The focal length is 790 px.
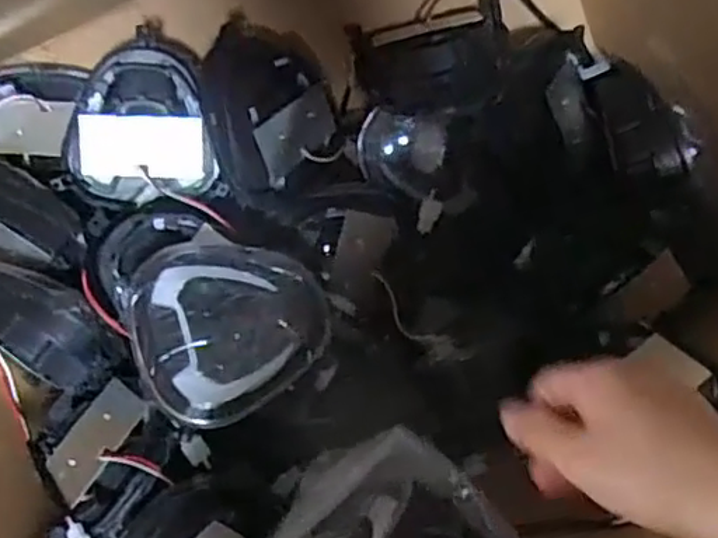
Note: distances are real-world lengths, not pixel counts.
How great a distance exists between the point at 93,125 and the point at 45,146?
0.270 feet

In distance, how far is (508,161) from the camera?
705 millimetres

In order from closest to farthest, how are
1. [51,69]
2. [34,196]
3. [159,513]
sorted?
[159,513]
[34,196]
[51,69]

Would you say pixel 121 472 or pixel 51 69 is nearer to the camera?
pixel 121 472

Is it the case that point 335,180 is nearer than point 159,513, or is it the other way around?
point 159,513

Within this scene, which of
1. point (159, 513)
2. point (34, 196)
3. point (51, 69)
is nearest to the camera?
point (159, 513)

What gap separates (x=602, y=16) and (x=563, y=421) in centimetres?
49.8

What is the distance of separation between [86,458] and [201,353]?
137 millimetres

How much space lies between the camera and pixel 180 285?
1.988ft

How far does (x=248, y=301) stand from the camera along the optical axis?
60.8 cm

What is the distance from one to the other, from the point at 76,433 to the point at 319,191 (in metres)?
0.296

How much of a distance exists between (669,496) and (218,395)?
0.345m

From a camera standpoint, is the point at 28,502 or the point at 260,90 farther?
the point at 260,90

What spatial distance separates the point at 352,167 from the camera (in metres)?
0.750

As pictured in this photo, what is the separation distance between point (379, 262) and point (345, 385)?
134 mm

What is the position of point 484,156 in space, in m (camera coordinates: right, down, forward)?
(0.114, -0.102, 0.725)

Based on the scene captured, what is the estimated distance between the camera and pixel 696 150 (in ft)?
2.064

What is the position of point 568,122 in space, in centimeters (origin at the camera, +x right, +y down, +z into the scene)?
(18.7, -13.0, 71.3)

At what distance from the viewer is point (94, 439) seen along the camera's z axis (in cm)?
62.4

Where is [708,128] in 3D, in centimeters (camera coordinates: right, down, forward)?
(28.5, -11.5, 65.4)

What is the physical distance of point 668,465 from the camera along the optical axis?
13.13 inches

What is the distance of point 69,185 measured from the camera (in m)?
0.678

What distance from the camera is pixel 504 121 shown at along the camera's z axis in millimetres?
701
